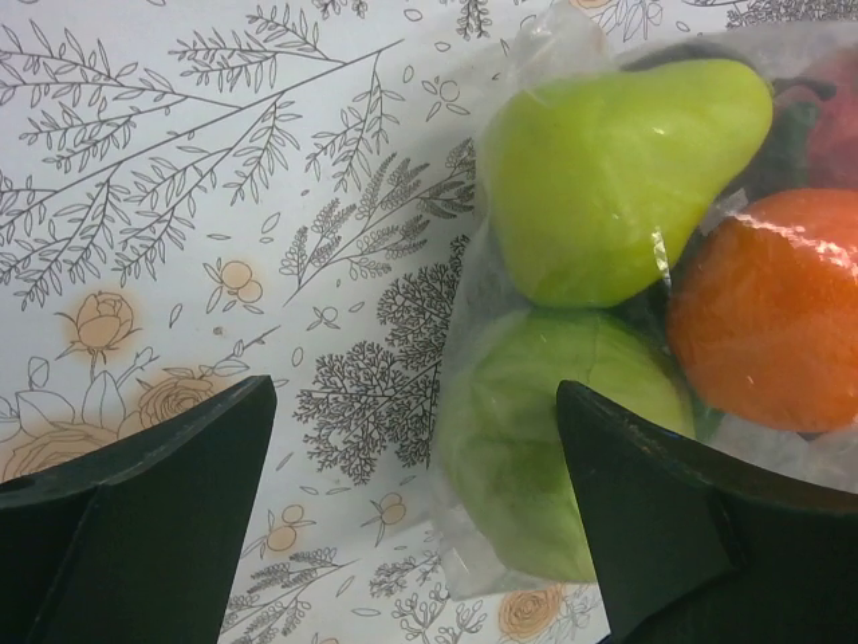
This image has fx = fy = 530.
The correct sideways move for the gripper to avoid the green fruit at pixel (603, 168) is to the left.
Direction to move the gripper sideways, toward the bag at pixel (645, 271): right.
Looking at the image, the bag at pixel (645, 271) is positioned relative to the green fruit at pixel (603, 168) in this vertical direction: down.
